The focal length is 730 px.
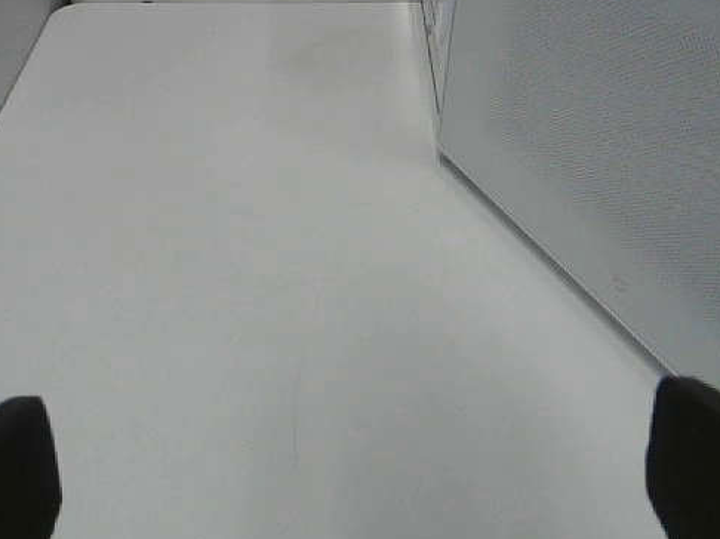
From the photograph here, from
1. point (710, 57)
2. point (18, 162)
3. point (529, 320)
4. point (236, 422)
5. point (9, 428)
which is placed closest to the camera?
point (9, 428)

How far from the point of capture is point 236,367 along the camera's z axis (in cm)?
43.0

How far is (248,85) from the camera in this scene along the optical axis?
0.608 meters

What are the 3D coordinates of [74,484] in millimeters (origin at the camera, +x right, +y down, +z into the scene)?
(-148, 111, 383)

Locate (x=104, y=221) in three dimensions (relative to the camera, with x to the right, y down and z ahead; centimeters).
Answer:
(-17.8, -3.4, 50.7)

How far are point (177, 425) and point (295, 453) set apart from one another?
0.068 m

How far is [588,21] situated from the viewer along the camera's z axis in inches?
14.28

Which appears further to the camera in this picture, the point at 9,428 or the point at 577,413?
the point at 577,413

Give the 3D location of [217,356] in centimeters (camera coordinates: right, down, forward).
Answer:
(-8.5, 5.1, 43.5)

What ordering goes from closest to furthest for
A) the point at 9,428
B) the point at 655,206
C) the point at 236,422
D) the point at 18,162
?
the point at 9,428, the point at 655,206, the point at 236,422, the point at 18,162

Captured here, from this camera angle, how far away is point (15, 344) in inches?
17.30

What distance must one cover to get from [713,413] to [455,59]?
0.412 m

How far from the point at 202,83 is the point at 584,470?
422 millimetres

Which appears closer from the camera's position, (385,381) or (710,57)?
(710,57)

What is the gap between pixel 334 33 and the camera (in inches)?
25.96

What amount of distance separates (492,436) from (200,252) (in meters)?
0.222

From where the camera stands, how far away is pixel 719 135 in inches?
12.67

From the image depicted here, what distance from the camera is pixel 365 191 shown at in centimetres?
52.7

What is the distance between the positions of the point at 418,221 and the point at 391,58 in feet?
0.644

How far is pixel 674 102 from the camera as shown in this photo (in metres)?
0.336

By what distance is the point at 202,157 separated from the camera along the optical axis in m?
0.549

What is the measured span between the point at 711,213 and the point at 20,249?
41.7cm

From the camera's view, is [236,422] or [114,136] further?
[114,136]
